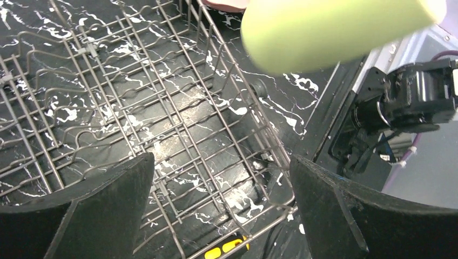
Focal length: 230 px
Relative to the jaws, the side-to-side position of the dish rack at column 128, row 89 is fourteen centimetres to the left.
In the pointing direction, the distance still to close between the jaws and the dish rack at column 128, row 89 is eighteen centimetres.
